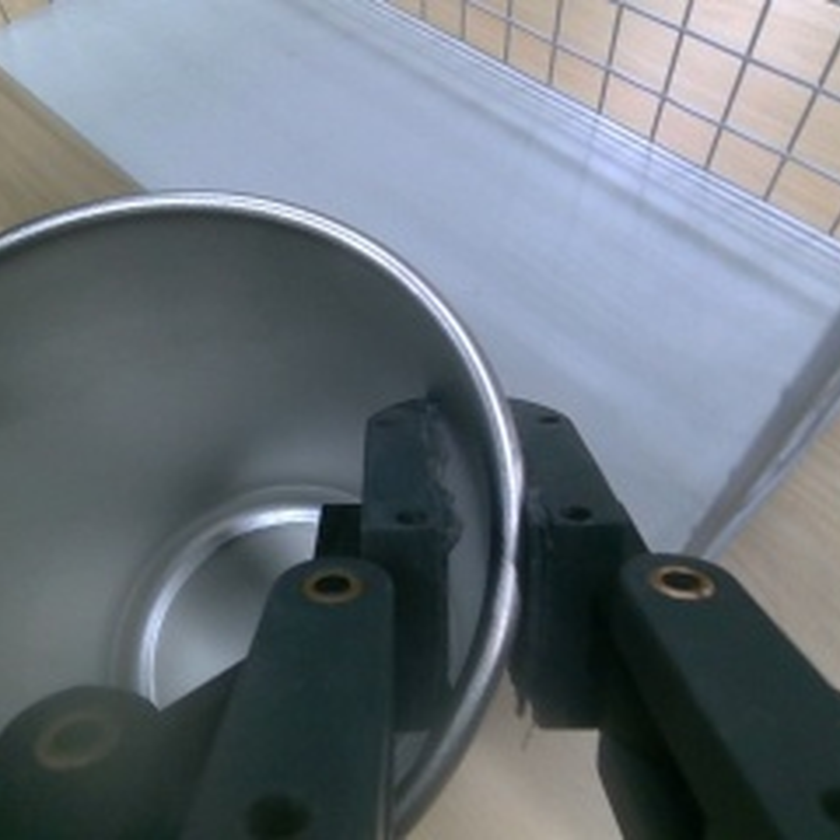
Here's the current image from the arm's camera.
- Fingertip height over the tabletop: 11 cm
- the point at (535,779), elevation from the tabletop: 0 cm
